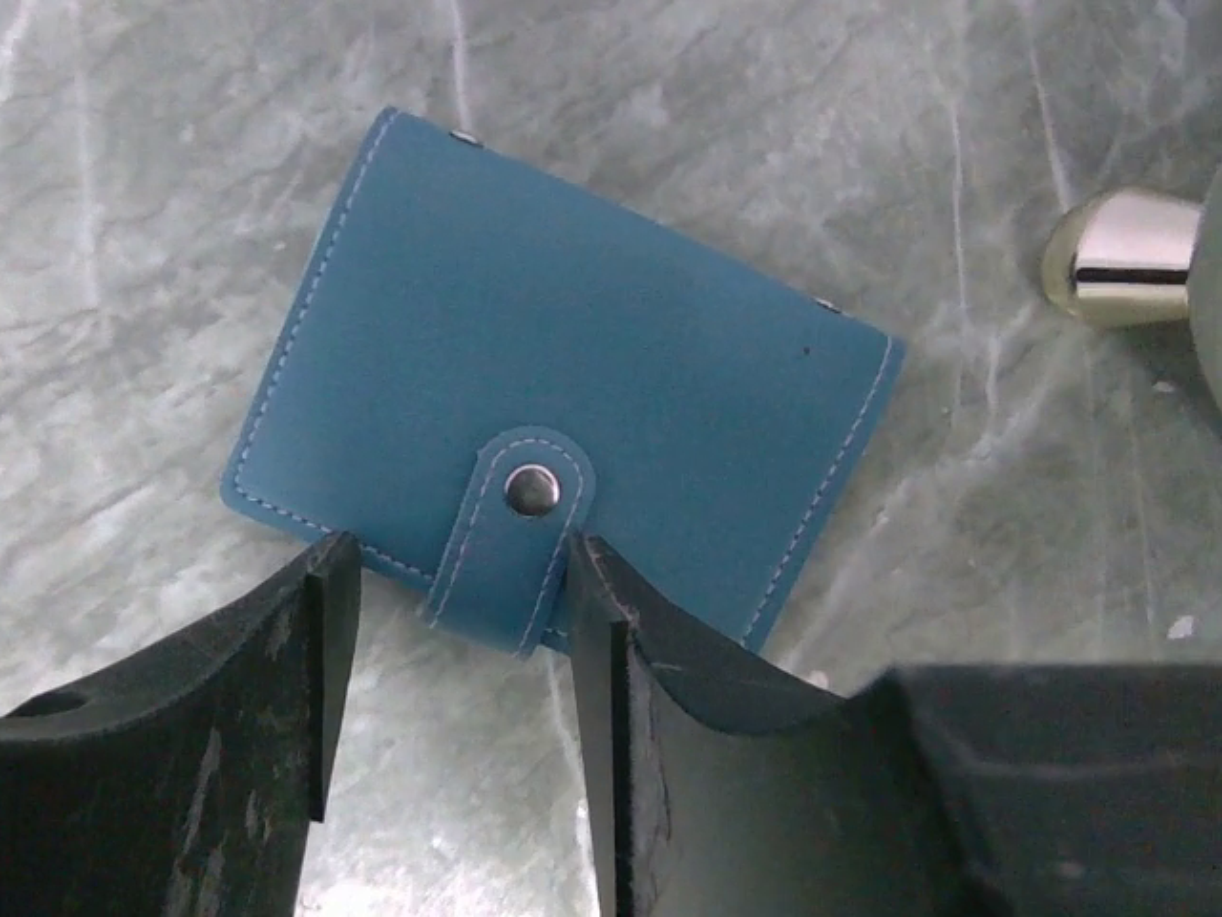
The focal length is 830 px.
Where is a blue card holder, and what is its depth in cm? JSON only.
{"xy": [548, 377], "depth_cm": 15.1}
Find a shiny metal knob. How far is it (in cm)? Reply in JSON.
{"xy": [1117, 256], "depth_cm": 14.6}
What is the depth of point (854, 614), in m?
0.165
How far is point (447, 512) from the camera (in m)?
0.152
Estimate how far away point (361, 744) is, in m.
0.164
